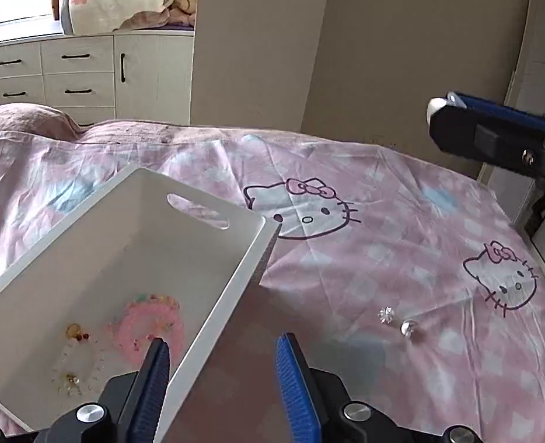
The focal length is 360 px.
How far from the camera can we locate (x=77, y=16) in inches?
44.04

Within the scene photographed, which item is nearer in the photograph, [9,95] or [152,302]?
[152,302]

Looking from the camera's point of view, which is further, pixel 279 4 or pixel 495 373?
pixel 279 4

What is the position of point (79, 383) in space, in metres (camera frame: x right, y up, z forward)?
(-0.177, -0.149, 0.273)

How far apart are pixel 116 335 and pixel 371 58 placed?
3.895ft

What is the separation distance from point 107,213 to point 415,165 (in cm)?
60.1

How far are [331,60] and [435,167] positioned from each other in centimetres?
61.4

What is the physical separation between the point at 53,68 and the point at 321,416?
1703mm

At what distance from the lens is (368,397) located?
13.03 inches

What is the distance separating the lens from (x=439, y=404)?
33.3 centimetres

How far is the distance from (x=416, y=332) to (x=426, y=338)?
1.5 cm

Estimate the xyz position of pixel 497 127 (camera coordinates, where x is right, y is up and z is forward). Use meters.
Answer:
(0.082, 0.035, 0.108)

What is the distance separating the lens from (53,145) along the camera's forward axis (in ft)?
1.694

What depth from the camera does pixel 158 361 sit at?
101mm

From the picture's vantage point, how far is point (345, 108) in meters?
1.267

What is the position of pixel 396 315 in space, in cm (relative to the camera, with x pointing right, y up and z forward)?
(15.9, -11.3, 42.3)

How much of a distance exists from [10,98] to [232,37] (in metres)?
1.161

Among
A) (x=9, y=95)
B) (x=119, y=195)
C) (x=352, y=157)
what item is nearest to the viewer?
(x=119, y=195)

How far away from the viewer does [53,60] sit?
4.099ft

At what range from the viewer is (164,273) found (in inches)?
15.83

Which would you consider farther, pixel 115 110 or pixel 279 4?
pixel 115 110

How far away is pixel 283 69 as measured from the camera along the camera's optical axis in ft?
3.541

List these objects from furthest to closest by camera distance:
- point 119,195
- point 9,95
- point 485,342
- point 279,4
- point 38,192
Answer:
point 9,95
point 279,4
point 38,192
point 485,342
point 119,195
